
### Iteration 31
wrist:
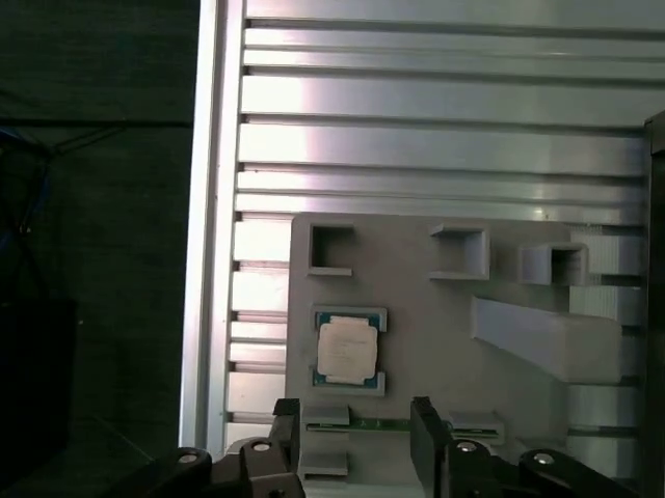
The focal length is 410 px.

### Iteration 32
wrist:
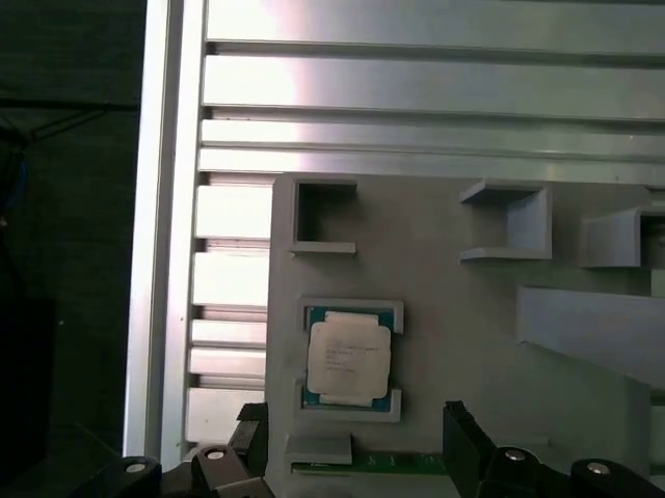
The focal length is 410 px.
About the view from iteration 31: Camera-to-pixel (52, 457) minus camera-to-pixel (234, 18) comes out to 30.6 in.
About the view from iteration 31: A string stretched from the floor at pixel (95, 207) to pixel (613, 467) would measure 51.1 in.
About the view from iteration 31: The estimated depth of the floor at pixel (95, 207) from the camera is 47.1 in.
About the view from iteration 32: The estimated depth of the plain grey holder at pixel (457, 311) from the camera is 9.2 in.
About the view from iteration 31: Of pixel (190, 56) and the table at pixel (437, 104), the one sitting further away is pixel (190, 56).
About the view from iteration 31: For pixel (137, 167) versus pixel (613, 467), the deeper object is pixel (137, 167).
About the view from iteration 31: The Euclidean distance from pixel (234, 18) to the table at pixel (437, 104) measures 7.1 in.
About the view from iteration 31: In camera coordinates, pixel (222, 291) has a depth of 12.9 in.
